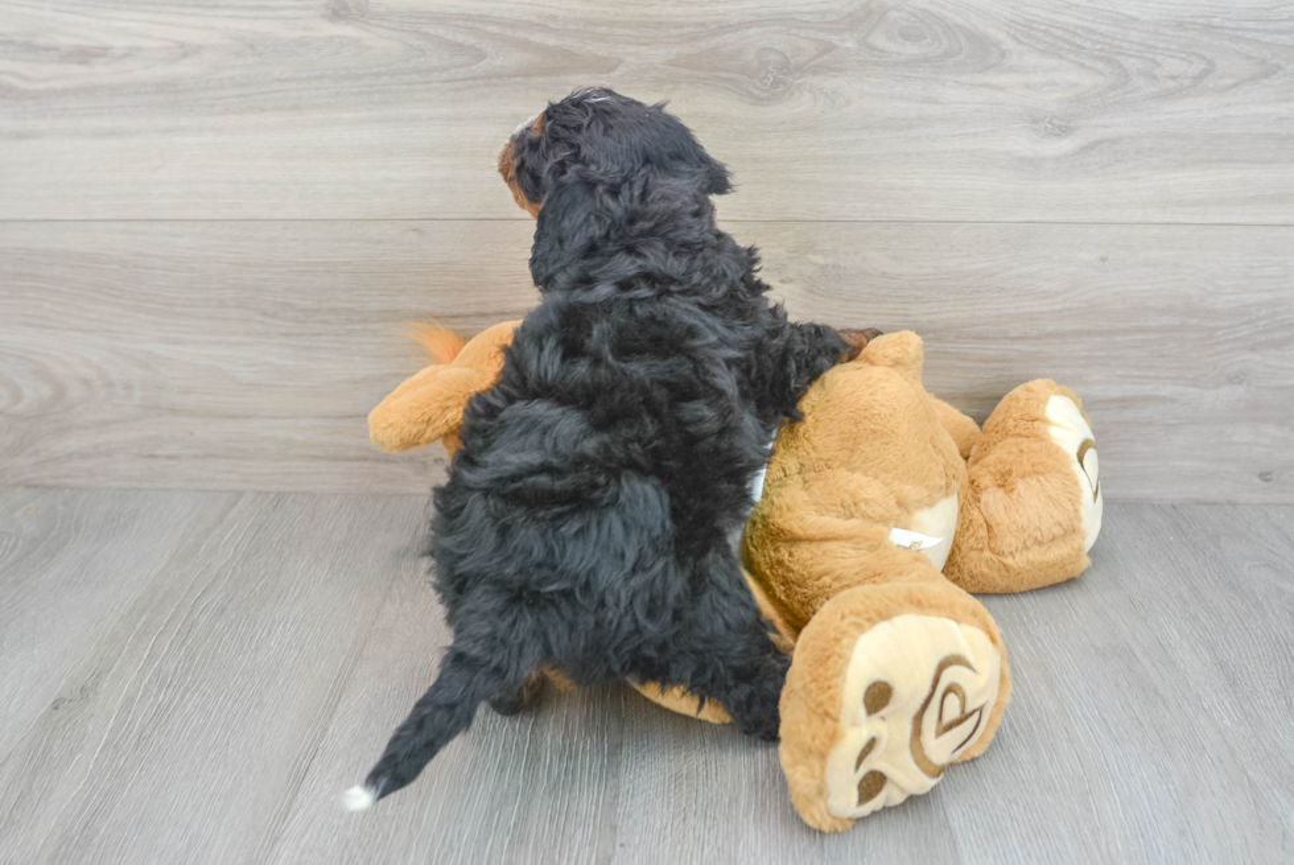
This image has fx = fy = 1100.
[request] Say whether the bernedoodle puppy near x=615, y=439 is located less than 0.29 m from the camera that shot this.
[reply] no
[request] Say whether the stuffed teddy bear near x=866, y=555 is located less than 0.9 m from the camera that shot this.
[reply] yes
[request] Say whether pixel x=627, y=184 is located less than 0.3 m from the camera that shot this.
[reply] no
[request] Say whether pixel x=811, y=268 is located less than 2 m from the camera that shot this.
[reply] yes
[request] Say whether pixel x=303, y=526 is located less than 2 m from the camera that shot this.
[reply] yes
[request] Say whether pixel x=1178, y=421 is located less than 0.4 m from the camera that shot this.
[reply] no
